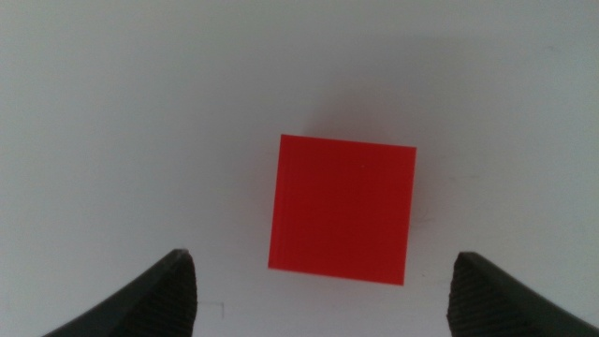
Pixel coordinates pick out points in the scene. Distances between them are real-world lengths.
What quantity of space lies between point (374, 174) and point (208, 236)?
3.98 inches

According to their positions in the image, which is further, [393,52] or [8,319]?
[8,319]

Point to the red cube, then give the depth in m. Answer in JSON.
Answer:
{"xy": [342, 209], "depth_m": 0.155}

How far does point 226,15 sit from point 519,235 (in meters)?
0.177

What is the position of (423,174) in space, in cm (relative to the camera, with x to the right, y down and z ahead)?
(5.9, 0.3, 20.3)

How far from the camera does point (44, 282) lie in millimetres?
224

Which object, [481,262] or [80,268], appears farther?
[80,268]

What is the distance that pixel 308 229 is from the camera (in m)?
0.157

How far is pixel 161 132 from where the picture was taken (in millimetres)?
217

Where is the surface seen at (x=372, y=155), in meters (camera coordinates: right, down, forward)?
(0.027, -0.005, 0.154)

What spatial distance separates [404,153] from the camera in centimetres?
15.3

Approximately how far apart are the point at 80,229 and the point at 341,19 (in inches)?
6.73

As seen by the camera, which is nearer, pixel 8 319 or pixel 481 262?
pixel 481 262

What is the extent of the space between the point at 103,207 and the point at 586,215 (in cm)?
23.5

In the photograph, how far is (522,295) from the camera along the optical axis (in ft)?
0.301

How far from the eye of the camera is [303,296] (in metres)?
0.210

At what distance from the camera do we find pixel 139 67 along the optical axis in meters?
0.218

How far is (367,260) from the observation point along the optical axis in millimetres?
156
